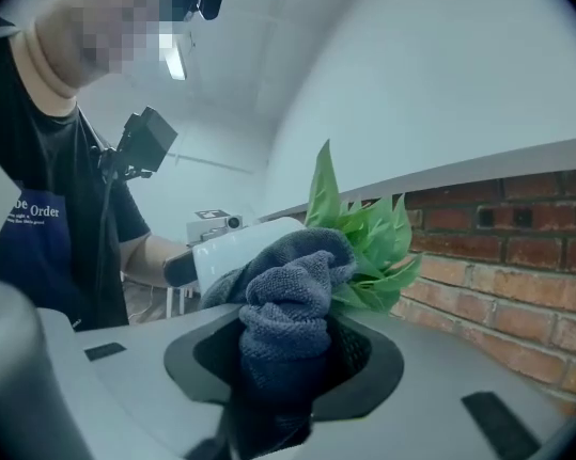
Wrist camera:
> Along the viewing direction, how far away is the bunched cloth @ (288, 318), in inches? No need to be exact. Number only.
3
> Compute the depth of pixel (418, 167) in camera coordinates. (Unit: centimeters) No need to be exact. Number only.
24
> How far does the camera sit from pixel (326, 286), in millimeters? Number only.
84
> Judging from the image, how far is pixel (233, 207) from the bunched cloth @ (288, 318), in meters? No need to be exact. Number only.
2.57
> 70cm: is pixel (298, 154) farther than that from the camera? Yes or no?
Yes.
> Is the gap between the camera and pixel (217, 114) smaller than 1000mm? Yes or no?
No.
